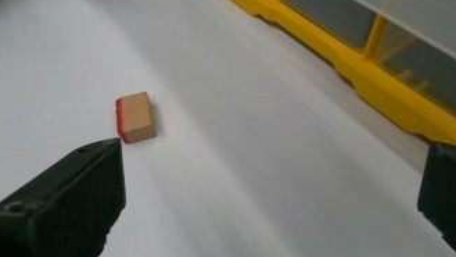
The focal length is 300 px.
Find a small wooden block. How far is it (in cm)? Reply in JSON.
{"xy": [136, 125], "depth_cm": 21.7}
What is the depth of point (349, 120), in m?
0.23
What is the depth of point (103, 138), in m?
0.23
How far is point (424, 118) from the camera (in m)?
0.20
